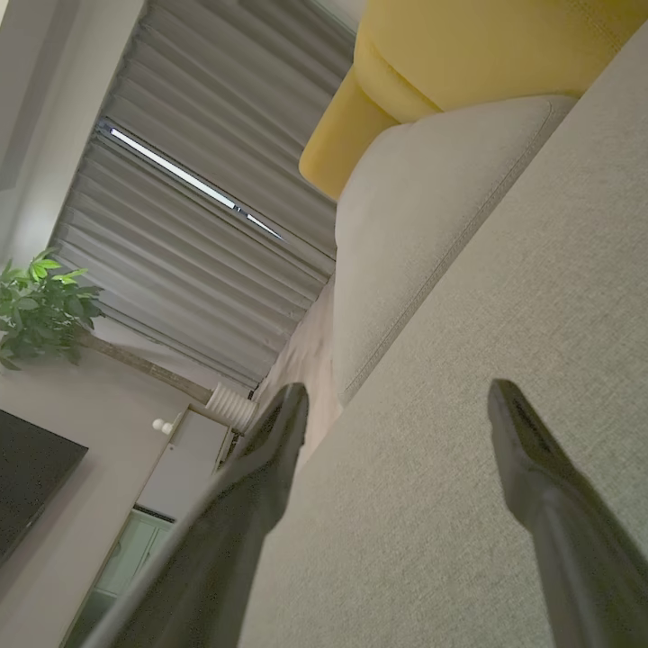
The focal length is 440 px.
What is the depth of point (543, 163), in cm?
38.2
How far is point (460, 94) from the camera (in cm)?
104.5
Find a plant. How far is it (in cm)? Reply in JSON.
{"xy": [40, 307], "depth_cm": 288.8}
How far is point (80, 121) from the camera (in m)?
3.165
